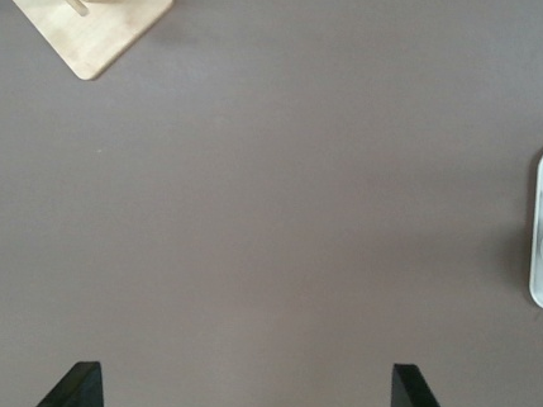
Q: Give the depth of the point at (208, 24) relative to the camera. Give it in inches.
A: 24.2
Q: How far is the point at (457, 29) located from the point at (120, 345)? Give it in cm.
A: 61.7
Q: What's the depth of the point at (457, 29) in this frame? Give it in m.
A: 0.595
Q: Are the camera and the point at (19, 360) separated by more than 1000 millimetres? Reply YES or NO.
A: NO
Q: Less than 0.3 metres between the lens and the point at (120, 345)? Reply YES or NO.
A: NO
